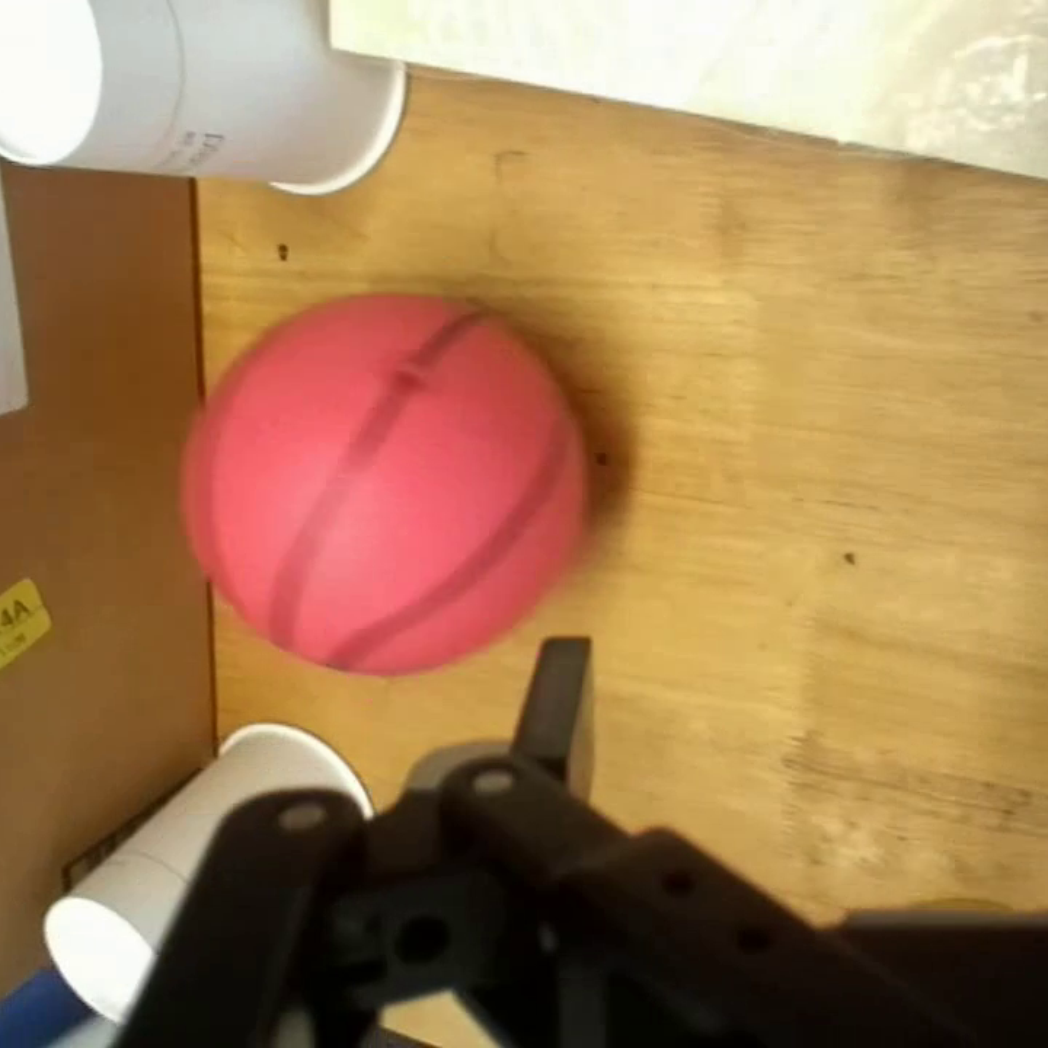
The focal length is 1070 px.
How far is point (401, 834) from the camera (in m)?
0.114
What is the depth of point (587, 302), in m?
0.358
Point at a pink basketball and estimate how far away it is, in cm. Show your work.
Position in the image: (387, 446)
Opposite edges: (244, 619), (527, 351)
Apparent size = √((527 − 244)² + (619 − 351)²) = 390 px
Physical size ≈ 11.1 cm
Depth = focal length × physical size ÷ apparent size = 1070 × 11.1 ÷ 390 = 30.5 cm
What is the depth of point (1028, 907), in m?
0.376
